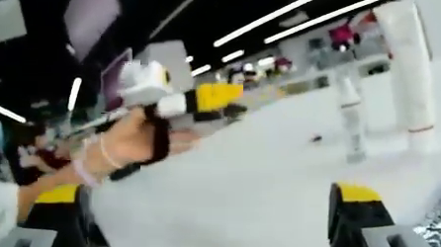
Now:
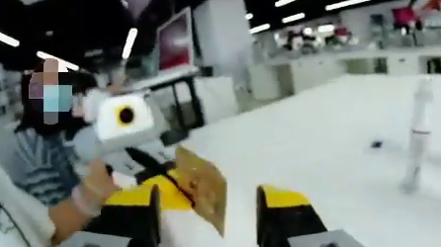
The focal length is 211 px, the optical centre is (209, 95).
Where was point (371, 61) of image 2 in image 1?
[312, 83]
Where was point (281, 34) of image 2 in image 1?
[222, 73]
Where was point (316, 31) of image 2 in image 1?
[257, 65]
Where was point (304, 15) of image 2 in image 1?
[243, 52]
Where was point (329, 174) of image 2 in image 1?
[275, 169]
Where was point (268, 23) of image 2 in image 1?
[208, 64]
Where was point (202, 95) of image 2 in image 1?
hidden
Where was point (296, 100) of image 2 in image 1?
[238, 123]
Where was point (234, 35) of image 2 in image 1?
[176, 78]
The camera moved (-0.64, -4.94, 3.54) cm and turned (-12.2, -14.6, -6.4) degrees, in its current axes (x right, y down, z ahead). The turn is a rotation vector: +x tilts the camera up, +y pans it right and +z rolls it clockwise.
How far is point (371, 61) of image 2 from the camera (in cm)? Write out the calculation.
Same point in image 1: (312, 83)
Lens distortion: too large to triangulate
Depth: about 276.1 cm
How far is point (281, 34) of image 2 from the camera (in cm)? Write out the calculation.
Same point in image 1: (222, 73)
Lens distortion: too large to triangulate
Depth: about 502.6 cm
